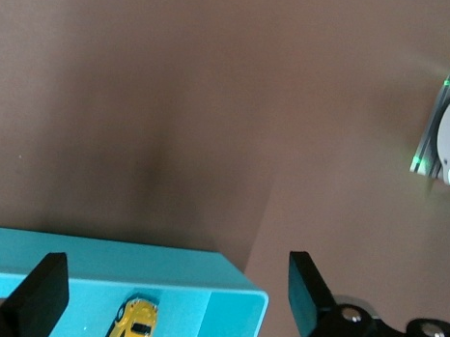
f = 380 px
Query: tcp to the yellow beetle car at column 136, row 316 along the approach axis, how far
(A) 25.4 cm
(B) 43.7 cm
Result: A
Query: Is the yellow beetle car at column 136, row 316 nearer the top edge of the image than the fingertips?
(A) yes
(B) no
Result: B
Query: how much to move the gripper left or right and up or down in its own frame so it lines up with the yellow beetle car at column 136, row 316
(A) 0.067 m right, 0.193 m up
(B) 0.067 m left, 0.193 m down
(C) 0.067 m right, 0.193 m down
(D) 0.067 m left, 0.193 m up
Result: B
